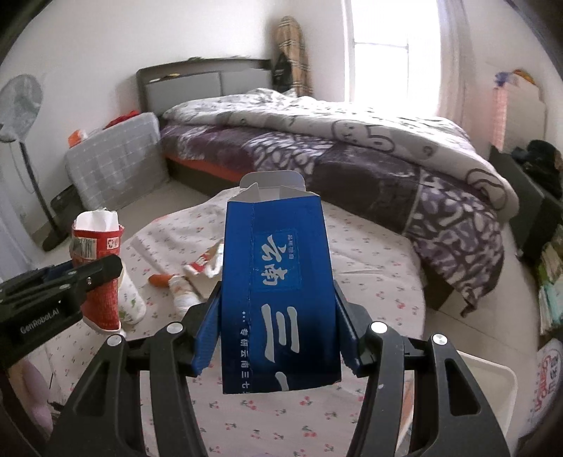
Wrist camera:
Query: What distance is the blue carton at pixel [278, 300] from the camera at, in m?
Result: 0.098 m
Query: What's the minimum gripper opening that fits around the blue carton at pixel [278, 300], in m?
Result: 0.053 m
